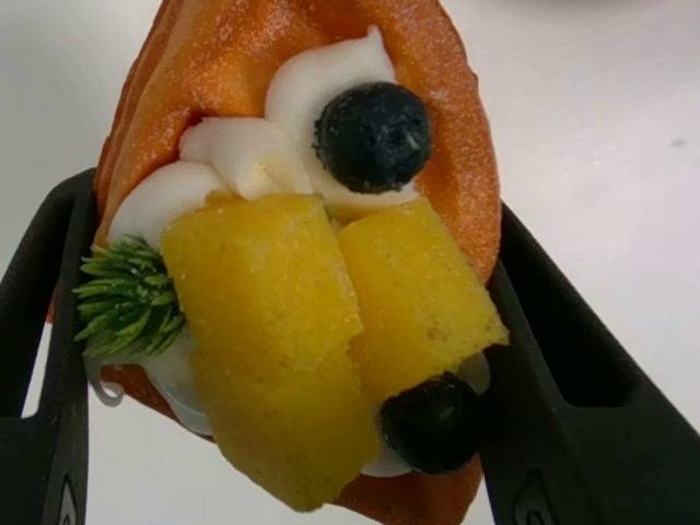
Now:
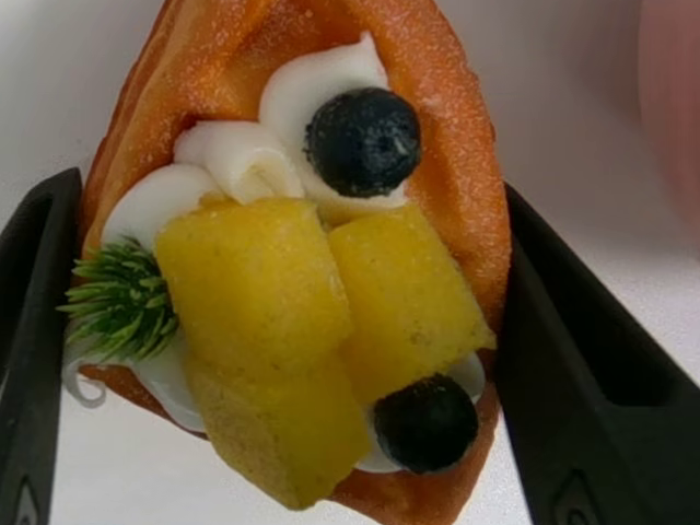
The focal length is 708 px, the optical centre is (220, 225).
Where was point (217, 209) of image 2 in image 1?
moved
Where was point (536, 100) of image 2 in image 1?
out of view
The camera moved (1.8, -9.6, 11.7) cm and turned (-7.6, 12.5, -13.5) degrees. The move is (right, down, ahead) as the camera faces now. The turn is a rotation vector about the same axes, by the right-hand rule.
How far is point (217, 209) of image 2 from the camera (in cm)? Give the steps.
In image 1: it moved, so can't triangulate
Depth ≈ 8.9 cm
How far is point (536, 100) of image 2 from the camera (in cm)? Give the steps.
In image 1: out of view, so can't triangulate
Depth ≈ 14.3 cm
